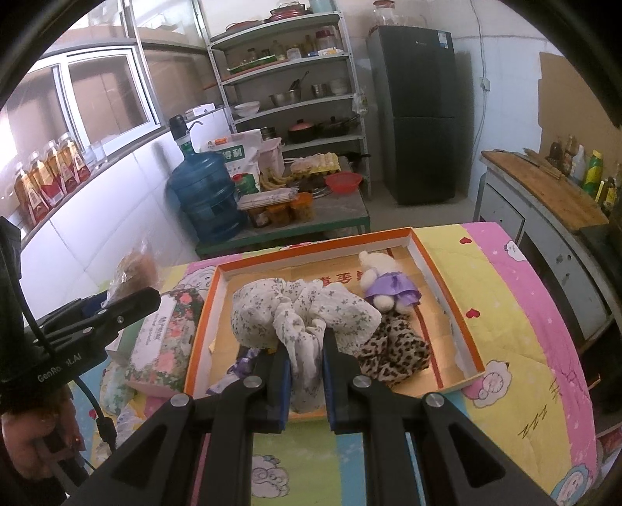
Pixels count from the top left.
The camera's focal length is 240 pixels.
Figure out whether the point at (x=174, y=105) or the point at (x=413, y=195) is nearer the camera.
the point at (x=174, y=105)
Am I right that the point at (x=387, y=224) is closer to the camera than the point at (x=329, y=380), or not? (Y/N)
N
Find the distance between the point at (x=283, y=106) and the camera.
1.547 metres
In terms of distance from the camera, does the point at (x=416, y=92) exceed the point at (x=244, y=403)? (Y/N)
Y
